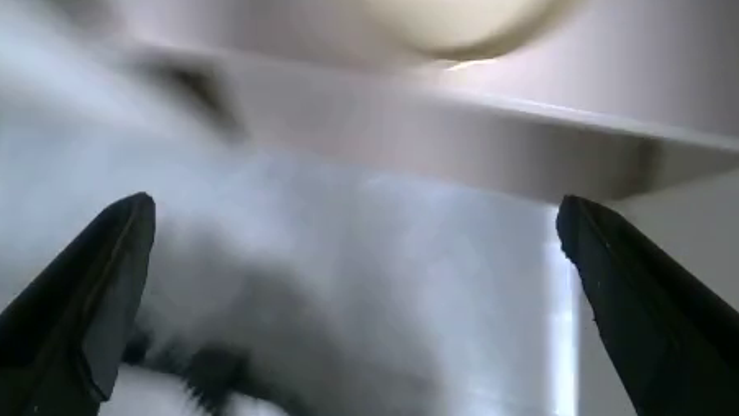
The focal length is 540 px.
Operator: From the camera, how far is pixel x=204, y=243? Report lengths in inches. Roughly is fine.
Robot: 29 in
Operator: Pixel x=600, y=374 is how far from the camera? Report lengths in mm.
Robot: 533 mm
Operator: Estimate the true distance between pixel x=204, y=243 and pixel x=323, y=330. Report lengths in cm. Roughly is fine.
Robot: 21 cm
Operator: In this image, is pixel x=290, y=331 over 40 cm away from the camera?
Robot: Yes
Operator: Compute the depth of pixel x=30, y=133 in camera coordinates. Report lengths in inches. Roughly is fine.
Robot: 30 in
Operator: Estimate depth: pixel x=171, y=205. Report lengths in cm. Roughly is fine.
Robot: 75 cm
